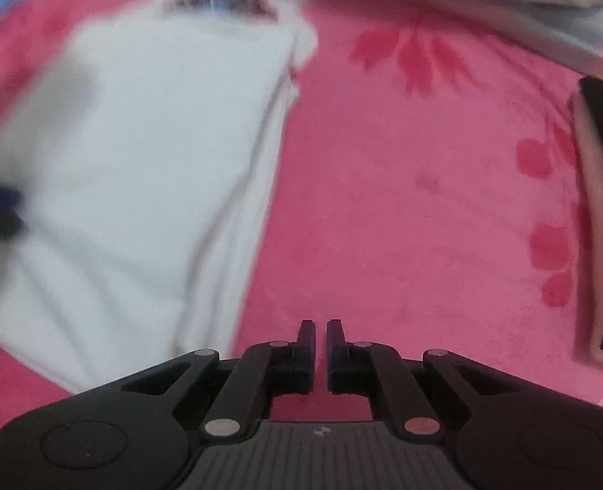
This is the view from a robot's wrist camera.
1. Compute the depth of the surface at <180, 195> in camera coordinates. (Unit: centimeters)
18.4 cm
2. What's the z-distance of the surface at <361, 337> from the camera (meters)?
0.197 m
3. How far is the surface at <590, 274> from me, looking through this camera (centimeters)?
20.9 cm
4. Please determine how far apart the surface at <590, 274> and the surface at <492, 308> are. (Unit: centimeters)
11.3 cm
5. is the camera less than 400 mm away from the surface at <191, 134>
yes
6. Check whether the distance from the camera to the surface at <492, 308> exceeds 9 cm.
yes
